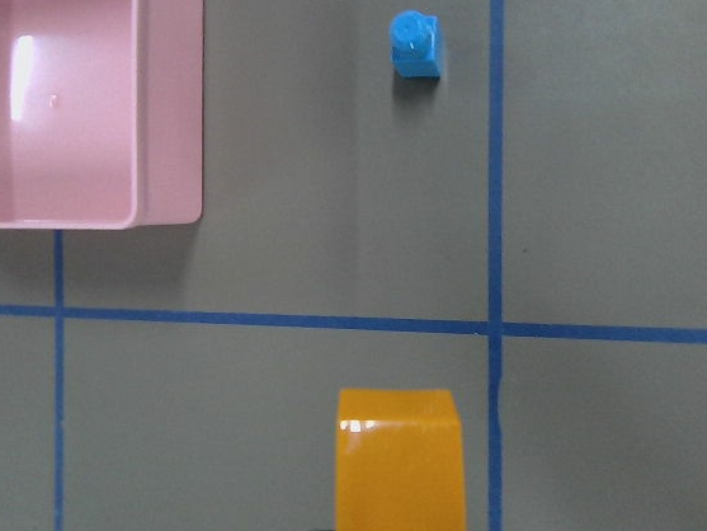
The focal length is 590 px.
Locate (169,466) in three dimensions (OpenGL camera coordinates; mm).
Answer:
(-159, -174, -511)

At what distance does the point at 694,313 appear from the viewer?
0.393 m

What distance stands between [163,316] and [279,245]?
0.412 feet

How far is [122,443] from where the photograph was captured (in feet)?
1.720

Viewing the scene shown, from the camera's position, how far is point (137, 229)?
0.515 m

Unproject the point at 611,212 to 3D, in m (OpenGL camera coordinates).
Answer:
(0.178, 0.037, -0.406)

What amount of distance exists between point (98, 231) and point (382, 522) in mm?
464

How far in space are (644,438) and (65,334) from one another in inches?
19.11

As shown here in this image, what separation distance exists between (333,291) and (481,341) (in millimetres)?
120

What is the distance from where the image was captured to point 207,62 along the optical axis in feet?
1.620

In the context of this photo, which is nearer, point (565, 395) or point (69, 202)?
point (565, 395)

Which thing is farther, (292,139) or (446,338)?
(292,139)

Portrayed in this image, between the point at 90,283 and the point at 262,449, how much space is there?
0.216 m

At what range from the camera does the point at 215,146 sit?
49.3 cm

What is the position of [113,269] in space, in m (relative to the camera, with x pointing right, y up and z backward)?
(-0.214, -0.004, -0.524)

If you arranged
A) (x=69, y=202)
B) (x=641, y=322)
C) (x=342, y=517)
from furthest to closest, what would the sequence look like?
1. (x=69, y=202)
2. (x=641, y=322)
3. (x=342, y=517)

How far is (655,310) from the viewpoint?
0.400 metres

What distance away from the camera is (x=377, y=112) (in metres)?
0.453

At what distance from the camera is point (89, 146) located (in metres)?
0.528

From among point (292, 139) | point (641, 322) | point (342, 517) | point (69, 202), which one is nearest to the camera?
point (342, 517)

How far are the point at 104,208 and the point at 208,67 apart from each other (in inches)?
6.20

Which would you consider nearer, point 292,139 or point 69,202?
point 292,139

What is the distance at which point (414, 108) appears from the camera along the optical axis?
444mm
